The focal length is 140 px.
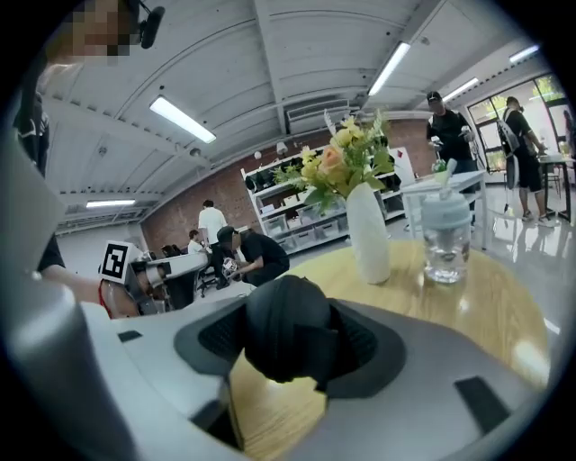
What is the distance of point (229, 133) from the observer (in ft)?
7.995

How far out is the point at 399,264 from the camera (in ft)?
0.968

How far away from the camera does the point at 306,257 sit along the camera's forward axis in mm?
2678

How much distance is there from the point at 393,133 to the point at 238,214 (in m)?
4.898

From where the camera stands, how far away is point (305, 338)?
10.0cm

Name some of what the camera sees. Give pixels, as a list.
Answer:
- clear lidded cup [446,243]

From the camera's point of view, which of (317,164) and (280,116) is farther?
(280,116)

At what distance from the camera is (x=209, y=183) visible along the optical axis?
10.693 feet

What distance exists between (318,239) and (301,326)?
260.3cm

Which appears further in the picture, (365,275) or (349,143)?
(365,275)

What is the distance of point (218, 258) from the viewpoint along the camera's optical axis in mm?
2397

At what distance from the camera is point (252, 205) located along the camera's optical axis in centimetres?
331.5

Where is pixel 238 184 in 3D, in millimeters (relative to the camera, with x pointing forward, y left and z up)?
(3232, 1295, 1198)

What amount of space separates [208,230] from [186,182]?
7.261 ft

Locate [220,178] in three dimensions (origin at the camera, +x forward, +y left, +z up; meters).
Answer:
(3.227, 1.845, 1.387)

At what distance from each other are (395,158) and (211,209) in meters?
4.108

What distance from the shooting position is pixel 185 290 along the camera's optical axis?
203 mm

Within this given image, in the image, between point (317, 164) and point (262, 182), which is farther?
point (262, 182)
